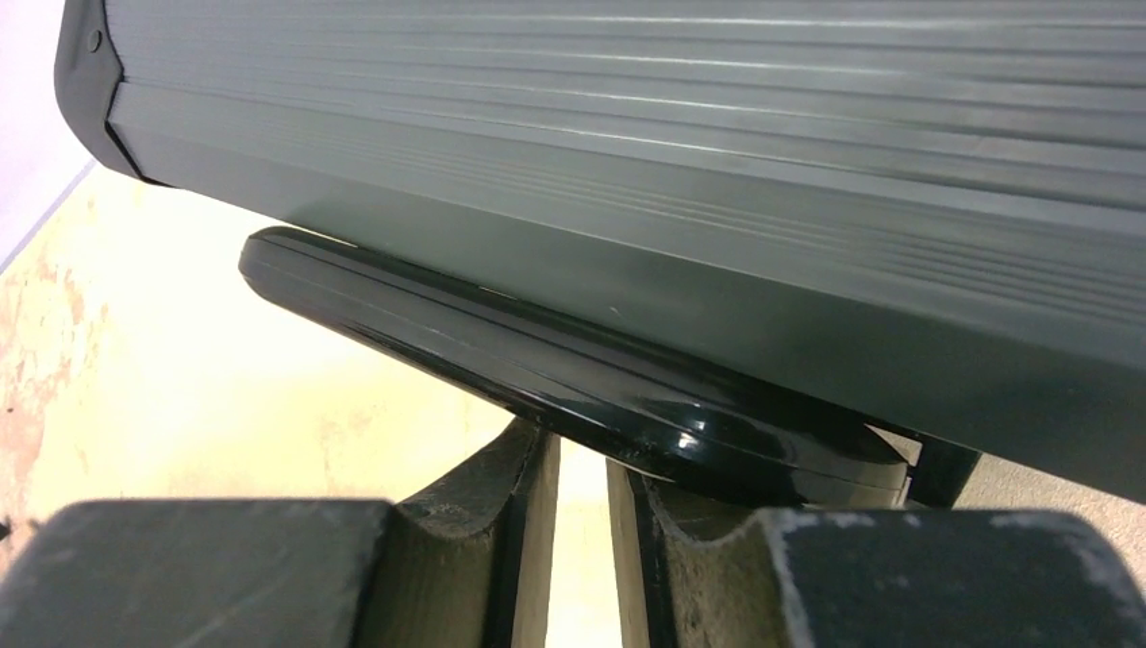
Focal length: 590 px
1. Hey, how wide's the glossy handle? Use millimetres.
around 14 millimeters
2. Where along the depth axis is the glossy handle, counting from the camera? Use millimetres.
around 73 millimeters
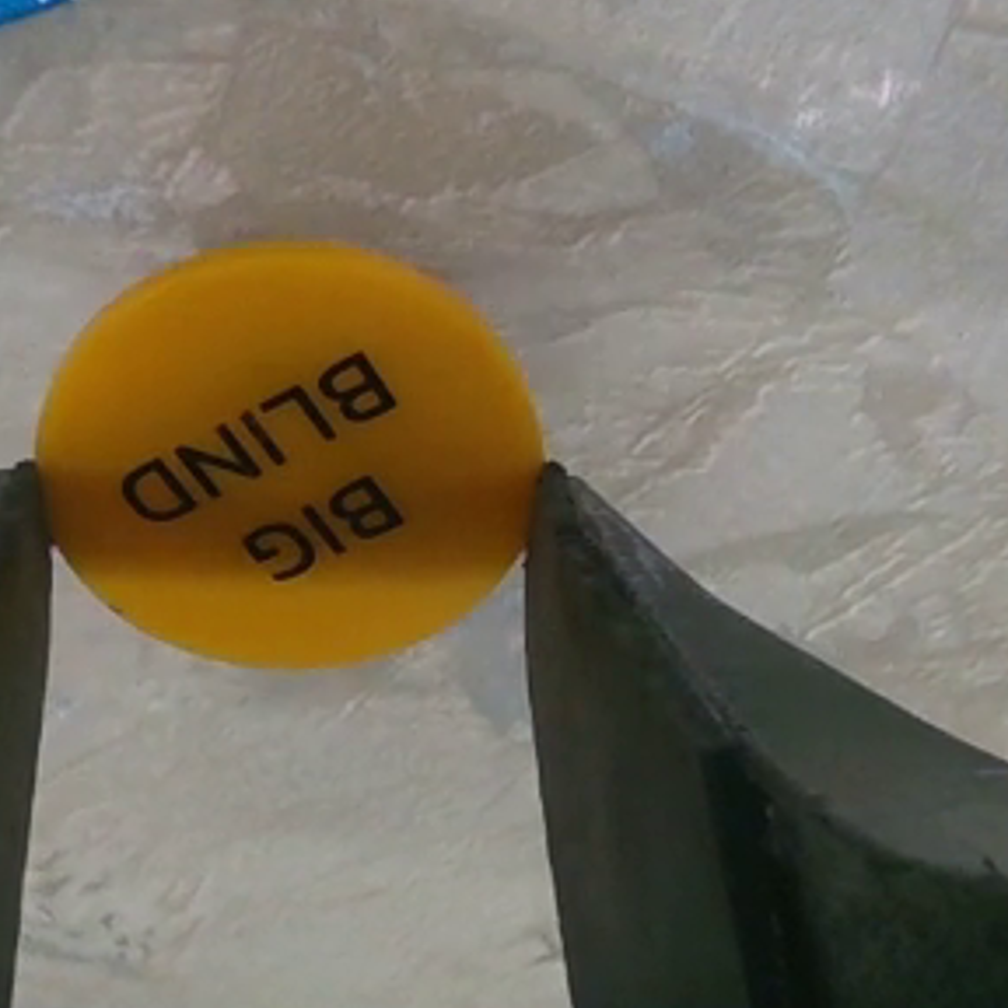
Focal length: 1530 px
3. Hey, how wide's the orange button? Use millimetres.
around 47 millimeters
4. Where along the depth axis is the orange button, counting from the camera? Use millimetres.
around 141 millimeters
